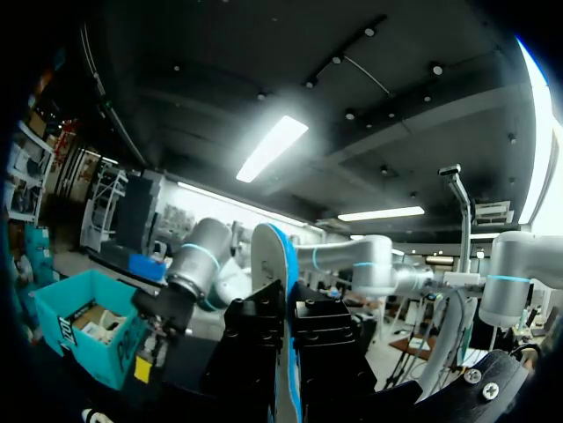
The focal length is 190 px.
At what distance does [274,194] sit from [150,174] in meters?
3.653

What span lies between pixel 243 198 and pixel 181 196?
1.714 metres

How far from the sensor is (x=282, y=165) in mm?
3543

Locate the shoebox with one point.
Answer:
(80, 327)

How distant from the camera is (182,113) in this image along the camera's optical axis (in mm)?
2496

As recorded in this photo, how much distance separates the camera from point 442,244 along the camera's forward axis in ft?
14.043

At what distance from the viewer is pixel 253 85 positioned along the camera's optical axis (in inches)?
75.04

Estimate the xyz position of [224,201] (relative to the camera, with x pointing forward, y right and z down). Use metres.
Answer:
(4.768, -1.654, -0.414)

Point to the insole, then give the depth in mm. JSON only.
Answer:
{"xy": [266, 265], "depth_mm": 136}

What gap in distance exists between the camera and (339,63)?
139.1cm

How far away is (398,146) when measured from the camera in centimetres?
223.5

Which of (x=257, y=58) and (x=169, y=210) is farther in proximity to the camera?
(x=169, y=210)

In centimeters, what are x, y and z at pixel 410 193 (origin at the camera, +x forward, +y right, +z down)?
(327.3, 260.2, -49.4)

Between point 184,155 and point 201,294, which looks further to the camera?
point 184,155

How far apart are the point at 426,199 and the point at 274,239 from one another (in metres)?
4.436

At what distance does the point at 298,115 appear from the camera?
7.586 feet

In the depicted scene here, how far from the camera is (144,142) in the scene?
329.2 centimetres

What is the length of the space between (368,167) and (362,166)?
0.317 ft

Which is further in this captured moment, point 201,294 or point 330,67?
point 330,67
